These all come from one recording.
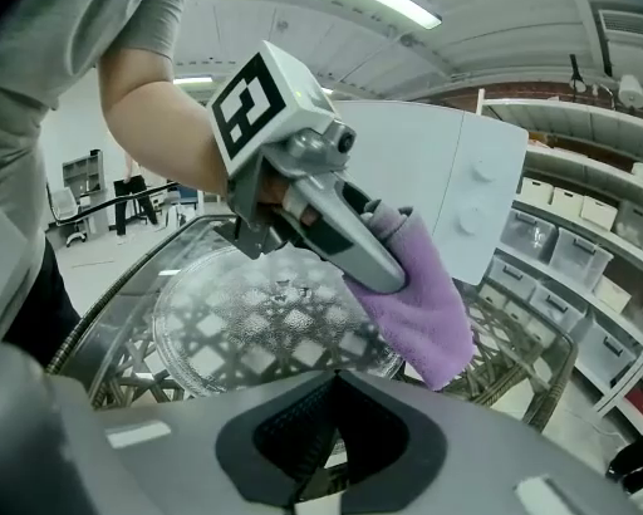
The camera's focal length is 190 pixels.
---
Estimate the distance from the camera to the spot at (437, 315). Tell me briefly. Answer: The spot at (437, 315) sits about 4.3 inches away.
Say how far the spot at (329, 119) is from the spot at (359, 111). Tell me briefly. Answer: Looks like 7.7 inches.
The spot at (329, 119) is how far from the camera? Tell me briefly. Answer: About 5.0 inches from the camera.
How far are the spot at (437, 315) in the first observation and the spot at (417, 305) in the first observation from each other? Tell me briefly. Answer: Approximately 0.6 inches.
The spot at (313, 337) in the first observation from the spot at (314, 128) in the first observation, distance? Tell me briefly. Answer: Around 6.8 inches.
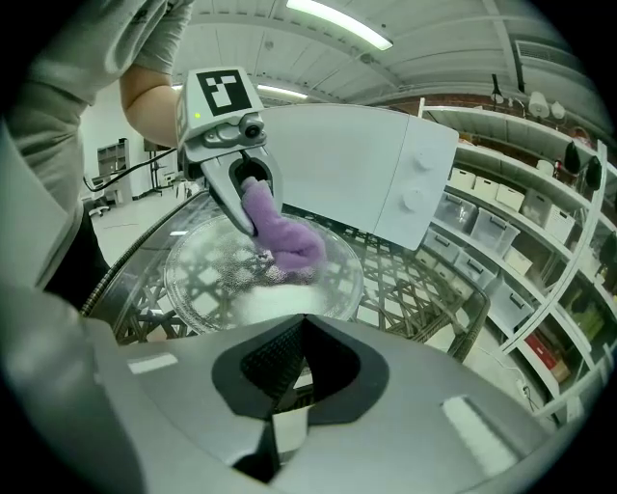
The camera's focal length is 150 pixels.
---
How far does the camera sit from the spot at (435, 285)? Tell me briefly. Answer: It's 8.4 inches away.
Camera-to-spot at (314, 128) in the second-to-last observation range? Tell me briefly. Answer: Somewhere near 5.0 inches.
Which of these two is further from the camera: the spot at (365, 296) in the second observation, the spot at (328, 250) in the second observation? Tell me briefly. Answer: the spot at (328, 250) in the second observation
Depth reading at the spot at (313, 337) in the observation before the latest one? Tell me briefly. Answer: Depth: 6.5 inches.
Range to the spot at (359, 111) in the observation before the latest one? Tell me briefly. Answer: It's 10.4 inches away.
